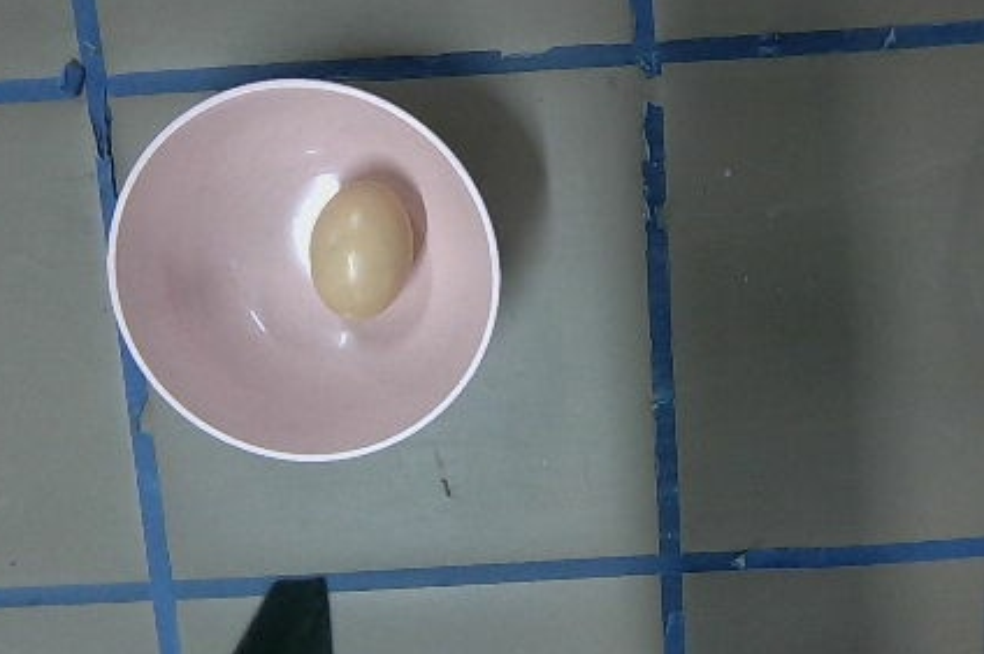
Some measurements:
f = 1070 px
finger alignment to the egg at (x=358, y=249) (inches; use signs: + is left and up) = (3.9, 0.6)
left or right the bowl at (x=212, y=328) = left
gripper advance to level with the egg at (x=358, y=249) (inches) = 11.0
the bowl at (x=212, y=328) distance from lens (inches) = 17.7
